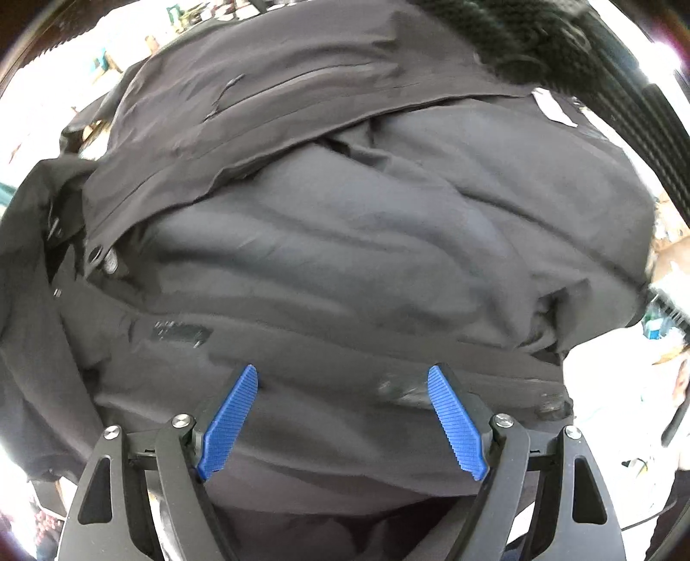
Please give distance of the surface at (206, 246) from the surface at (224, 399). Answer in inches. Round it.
about 3 inches
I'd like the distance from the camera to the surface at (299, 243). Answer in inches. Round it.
about 4 inches
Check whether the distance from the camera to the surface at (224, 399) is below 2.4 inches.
no
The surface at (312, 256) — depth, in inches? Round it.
about 4 inches
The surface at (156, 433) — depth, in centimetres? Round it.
about 6 centimetres
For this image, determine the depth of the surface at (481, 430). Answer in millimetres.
about 65 millimetres
